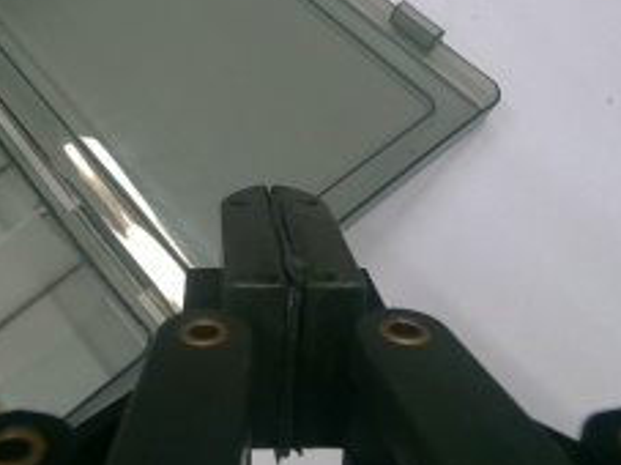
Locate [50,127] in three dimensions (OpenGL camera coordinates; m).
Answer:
(-0.094, 0.038, -0.202)

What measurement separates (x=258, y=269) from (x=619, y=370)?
0.15 m

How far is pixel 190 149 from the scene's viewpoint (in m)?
0.20

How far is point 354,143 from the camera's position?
0.21 meters

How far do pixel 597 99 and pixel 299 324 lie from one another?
0.602ft

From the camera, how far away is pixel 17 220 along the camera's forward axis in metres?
0.19

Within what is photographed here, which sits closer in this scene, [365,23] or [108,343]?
[108,343]

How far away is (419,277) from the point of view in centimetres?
19.4

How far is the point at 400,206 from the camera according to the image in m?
0.20

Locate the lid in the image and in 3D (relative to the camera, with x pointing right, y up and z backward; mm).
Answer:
[173,47], at (-52, 71, -219)

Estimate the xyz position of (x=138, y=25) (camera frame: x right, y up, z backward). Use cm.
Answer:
(-6.7, 8.1, -22.1)

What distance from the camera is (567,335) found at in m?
0.19

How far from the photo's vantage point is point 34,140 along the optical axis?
199 millimetres

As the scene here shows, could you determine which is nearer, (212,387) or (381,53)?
(212,387)

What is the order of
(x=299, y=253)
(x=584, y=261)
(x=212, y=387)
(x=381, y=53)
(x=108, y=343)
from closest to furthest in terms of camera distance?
(x=212, y=387) < (x=299, y=253) < (x=108, y=343) < (x=584, y=261) < (x=381, y=53)

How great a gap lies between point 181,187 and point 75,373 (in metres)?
0.07

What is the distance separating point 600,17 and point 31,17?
21.9 cm

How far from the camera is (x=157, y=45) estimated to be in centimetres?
21.9
